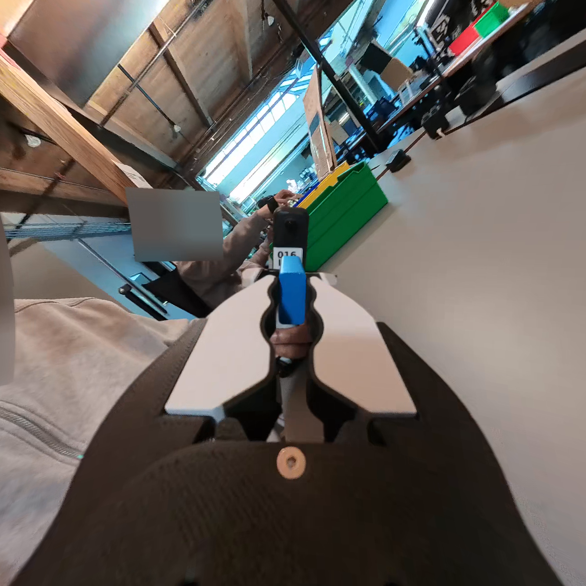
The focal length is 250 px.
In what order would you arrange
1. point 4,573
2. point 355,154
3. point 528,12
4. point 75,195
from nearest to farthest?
1. point 4,573
2. point 528,12
3. point 75,195
4. point 355,154

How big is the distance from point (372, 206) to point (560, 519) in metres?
0.52

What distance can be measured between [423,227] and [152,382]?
0.37 m

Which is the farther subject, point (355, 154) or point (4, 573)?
point (355, 154)

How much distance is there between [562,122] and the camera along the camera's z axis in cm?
27.7

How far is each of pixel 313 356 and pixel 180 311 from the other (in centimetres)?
424.9

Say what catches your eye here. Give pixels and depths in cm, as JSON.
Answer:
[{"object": "green bin", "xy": [342, 209], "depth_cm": 52.2}, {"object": "blue rectangular block", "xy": [291, 298], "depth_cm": 12.9}]

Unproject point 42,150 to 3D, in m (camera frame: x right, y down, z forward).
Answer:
(-3.136, -1.784, 3.075)

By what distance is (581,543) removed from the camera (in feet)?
0.28

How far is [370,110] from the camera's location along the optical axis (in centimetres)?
453.0

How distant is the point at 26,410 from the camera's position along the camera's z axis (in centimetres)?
21.9

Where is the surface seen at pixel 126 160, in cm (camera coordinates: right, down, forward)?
(-300.8, -238.1, 443.4)

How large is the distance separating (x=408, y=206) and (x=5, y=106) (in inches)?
157.30

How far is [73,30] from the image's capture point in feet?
5.47

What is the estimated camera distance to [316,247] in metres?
0.54

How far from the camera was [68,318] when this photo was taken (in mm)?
320

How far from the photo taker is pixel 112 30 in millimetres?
1699

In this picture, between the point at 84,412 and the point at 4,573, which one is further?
the point at 84,412
